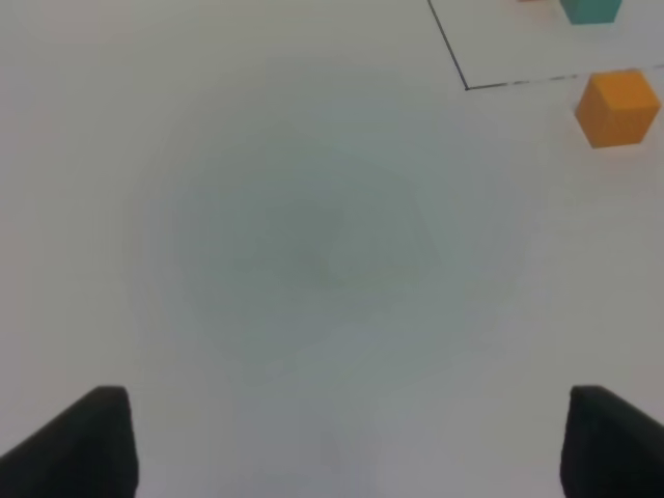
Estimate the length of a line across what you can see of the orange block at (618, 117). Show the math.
Real size ≈ 5.4 cm
Endpoints: (614, 72), (621, 144)
Size in the image = sqrt((621 - 614)^2 + (144 - 72)^2) = 72 px
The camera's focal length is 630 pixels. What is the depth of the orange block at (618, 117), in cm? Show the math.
Distance = focal length * real size / size in the image = 630 * 5.4 / 72 = 47.2 cm
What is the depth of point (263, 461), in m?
0.344
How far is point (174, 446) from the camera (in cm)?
34.8
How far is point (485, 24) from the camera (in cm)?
56.1
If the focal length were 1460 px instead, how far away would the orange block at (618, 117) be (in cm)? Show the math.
Distance = focal length * real size / size in the image = 1460 * 5.4 / 72 = 109.5 cm
